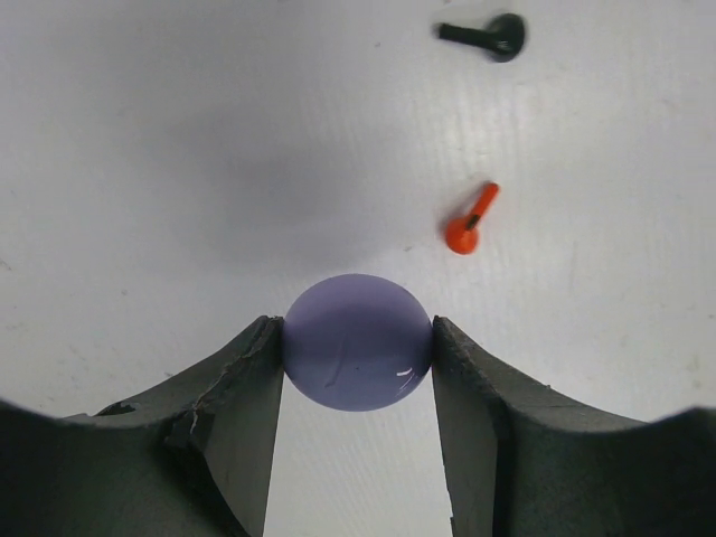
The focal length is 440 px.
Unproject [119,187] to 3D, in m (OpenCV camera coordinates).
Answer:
(-0.102, -0.036, 0.185)

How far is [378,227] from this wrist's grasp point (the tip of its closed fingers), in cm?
5.9

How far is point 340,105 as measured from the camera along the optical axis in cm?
17.5

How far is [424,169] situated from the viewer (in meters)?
0.184

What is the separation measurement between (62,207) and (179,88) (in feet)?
0.245

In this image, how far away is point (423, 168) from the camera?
18.4cm

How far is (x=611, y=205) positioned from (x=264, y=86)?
15.5 centimetres

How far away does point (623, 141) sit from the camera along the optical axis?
18.1 centimetres

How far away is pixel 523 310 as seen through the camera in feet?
0.686

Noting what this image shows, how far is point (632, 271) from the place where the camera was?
7.96 inches

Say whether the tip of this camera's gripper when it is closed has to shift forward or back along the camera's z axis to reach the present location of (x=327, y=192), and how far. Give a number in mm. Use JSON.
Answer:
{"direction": "forward", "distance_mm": 38}

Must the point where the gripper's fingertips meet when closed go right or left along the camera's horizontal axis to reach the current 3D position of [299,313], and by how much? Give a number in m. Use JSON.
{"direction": "left", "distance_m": 0.018}

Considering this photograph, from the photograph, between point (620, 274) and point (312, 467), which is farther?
point (312, 467)

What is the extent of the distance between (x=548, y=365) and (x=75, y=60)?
248 millimetres

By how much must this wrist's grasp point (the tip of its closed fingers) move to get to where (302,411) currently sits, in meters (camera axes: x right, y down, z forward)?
(-0.029, 0.054, 0.079)

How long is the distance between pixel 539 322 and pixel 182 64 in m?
0.193

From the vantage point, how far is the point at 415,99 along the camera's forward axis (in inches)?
6.86

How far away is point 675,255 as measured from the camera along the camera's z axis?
0.200 meters

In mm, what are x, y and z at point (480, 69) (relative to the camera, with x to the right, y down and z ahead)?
(48, -79, 170)

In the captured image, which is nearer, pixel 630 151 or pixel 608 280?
pixel 630 151

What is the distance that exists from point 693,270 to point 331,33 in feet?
0.632

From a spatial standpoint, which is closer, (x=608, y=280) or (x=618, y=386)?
(x=608, y=280)

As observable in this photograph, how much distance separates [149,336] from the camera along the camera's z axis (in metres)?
0.212

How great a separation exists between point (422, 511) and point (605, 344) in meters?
0.142

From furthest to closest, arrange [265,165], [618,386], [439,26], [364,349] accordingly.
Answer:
1. [618,386]
2. [265,165]
3. [439,26]
4. [364,349]

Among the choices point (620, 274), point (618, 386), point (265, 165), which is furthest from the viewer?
point (618, 386)

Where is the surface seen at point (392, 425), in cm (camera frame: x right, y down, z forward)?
(1.8, 8.1, 23.3)
